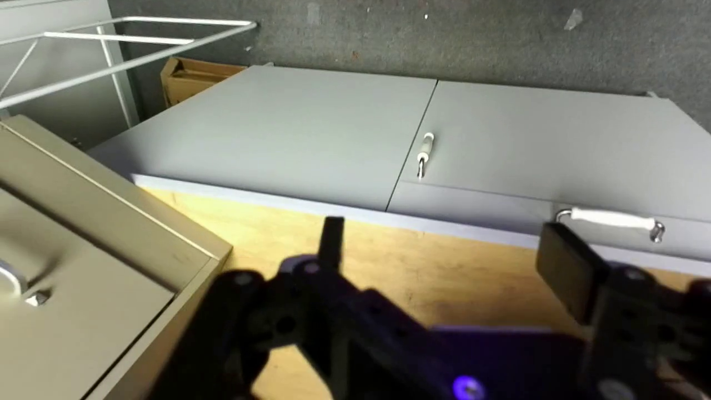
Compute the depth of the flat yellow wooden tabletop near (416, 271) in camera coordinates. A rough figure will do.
0.50 m.

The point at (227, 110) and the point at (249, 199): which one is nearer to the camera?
The point at (249, 199).

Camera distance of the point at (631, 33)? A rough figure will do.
0.93 m.

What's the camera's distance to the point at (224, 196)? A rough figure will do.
0.53 m.

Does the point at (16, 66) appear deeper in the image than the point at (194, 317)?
Yes.

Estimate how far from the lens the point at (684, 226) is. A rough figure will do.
0.49 m.

